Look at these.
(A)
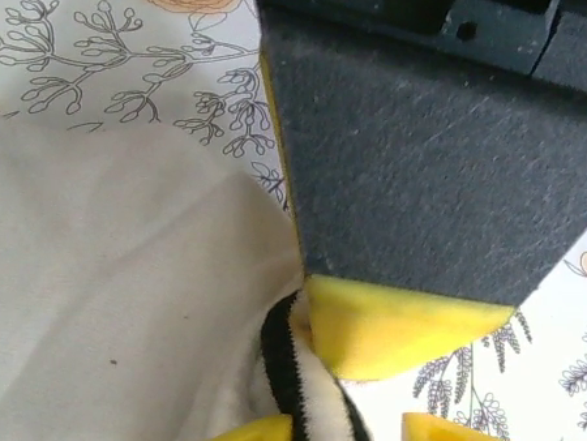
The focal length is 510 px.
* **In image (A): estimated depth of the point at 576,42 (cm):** 7.0
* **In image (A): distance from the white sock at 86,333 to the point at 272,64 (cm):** 8.5
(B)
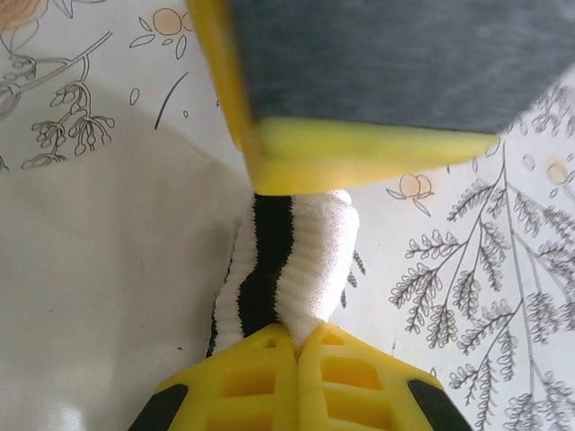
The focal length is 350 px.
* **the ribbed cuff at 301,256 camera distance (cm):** 9.0
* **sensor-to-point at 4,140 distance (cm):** 11.7
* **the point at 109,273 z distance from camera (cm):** 11.2
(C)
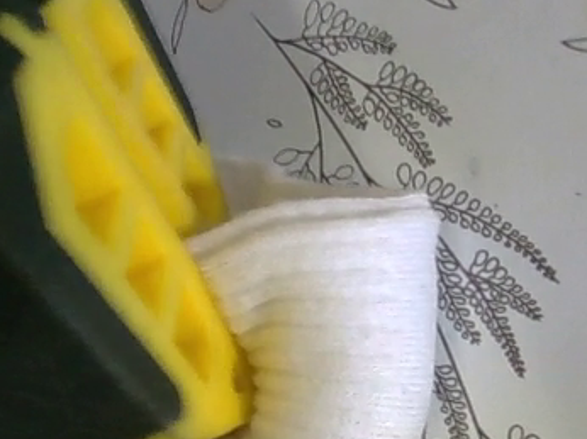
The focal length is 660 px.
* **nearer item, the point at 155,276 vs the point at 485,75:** point at 155,276
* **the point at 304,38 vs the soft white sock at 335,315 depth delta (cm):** 3.5
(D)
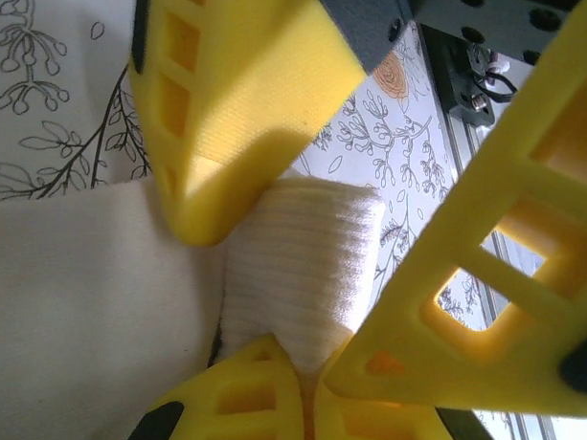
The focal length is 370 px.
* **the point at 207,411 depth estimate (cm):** 6.2
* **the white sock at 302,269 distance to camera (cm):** 8.3
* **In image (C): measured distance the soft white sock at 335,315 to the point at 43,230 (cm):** 4.3
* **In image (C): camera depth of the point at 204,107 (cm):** 12.6
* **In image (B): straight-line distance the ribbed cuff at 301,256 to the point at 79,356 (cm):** 7.6
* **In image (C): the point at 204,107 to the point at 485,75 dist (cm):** 5.2
